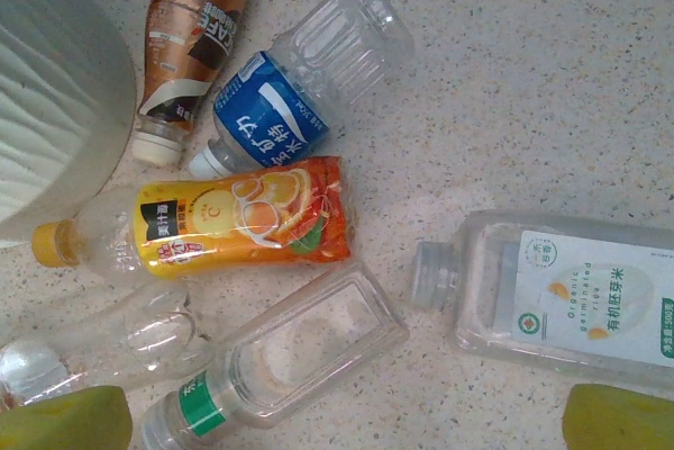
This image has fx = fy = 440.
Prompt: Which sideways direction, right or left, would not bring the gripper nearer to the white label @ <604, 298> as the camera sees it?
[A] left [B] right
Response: [A] left

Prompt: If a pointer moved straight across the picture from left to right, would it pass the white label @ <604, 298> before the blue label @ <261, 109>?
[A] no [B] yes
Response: [A] no

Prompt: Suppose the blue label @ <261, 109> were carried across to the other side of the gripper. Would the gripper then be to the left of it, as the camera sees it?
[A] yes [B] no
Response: [A] yes

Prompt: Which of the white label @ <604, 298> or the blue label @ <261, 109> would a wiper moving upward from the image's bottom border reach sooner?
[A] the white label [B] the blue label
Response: [A] the white label

